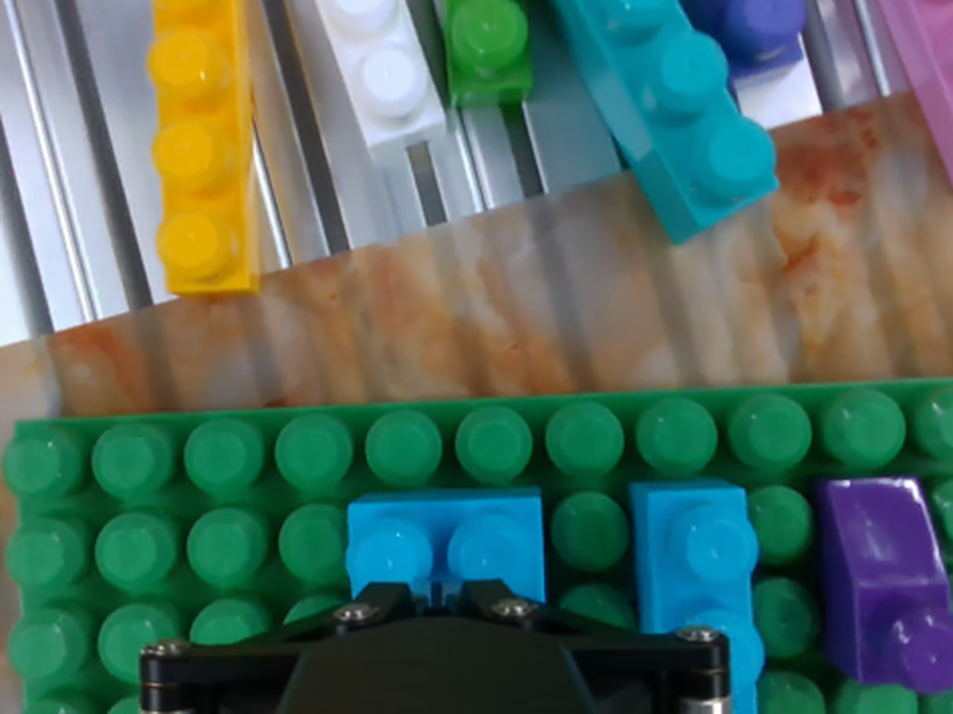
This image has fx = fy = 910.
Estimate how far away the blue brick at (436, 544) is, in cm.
29.2
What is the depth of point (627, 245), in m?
0.358
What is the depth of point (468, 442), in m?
0.316
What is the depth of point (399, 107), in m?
0.325
